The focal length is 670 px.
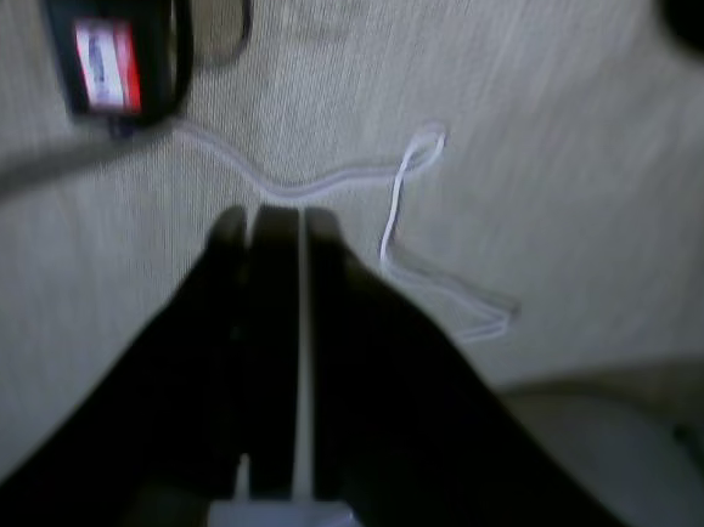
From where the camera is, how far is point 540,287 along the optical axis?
979 millimetres

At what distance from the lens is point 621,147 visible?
798 mm

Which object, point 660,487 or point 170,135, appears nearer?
point 170,135

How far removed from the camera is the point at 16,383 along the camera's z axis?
3.441 ft

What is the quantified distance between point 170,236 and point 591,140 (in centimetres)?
50.7

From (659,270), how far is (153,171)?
69.9 centimetres

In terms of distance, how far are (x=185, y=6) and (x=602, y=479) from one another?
85.8 centimetres

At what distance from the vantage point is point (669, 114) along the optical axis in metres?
0.772

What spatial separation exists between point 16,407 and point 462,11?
37.56 inches

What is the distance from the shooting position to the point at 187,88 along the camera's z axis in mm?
661

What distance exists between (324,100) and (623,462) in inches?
28.34

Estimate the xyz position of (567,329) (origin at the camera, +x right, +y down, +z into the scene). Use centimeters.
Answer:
(33.0, 10.6, 106.6)

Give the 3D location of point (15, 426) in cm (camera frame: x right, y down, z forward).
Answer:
(-62.0, 30.0, 115.2)

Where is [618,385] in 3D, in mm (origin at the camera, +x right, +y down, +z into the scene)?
(467, 220, 1215)

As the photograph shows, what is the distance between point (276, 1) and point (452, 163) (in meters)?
0.276

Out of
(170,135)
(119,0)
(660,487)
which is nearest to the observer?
(119,0)

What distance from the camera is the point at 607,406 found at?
44.60 inches

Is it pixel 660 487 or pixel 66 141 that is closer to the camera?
pixel 66 141

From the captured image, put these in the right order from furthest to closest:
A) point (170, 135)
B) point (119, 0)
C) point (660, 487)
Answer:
point (660, 487)
point (170, 135)
point (119, 0)

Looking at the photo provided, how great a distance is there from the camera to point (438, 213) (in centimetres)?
84.8

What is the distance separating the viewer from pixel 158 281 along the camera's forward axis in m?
0.892

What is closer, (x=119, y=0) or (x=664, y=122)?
(x=119, y=0)

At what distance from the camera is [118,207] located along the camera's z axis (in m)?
0.787
